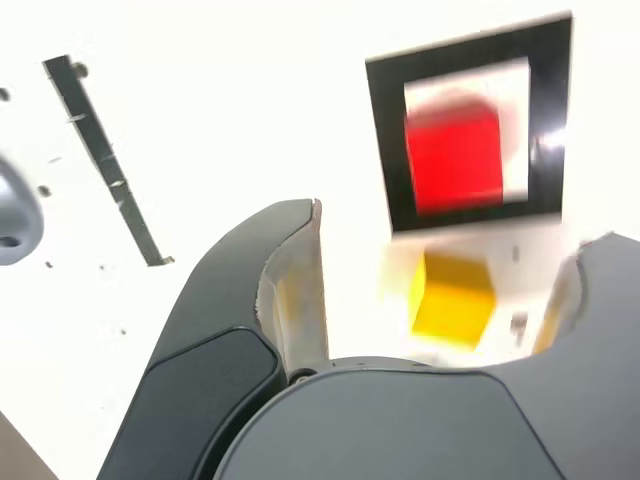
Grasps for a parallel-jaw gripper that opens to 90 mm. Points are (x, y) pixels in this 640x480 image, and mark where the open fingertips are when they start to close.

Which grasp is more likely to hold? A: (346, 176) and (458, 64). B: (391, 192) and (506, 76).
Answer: B

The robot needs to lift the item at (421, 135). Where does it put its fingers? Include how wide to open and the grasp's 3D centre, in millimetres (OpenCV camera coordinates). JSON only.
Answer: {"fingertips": [[390, 158], [512, 135]], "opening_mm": 63, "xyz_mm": [70, -50, 207]}

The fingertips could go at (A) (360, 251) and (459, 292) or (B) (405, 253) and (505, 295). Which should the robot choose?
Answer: B

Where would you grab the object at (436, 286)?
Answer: [[393, 294], [503, 287]]

